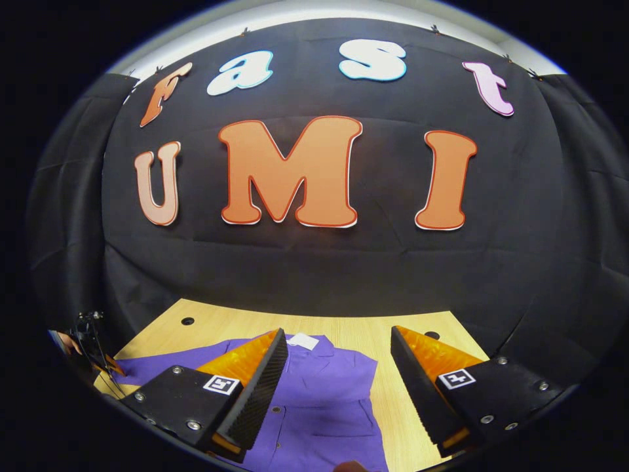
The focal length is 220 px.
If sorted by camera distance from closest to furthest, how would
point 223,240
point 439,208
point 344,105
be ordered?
1. point 344,105
2. point 439,208
3. point 223,240

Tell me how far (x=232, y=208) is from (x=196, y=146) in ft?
0.763

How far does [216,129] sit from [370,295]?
70.7cm

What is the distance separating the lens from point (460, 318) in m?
0.639

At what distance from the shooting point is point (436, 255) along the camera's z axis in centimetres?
53.7

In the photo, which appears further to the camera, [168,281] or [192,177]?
[168,281]

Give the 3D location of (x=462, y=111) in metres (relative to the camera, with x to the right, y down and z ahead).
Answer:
(0.375, -0.380, 0.353)

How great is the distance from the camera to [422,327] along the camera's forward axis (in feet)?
1.938

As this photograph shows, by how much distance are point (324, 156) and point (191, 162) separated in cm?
37.0

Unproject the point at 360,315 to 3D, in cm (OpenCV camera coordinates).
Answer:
(15.8, 31.6, 67.9)

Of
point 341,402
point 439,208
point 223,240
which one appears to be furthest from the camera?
point 223,240

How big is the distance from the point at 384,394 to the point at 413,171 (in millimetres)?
601

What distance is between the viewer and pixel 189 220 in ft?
1.830

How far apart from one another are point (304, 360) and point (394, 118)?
0.716 meters

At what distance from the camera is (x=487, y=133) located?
363mm

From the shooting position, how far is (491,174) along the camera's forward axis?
16.20 inches

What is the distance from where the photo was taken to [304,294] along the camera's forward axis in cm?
63.8

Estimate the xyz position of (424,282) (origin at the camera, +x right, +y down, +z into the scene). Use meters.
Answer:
(0.341, 0.163, 0.583)

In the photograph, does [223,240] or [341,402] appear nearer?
[341,402]

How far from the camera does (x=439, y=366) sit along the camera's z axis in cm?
7.2

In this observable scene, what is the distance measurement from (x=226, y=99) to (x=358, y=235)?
0.556m

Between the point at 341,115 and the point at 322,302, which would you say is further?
the point at 322,302

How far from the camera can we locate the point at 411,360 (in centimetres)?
8.5
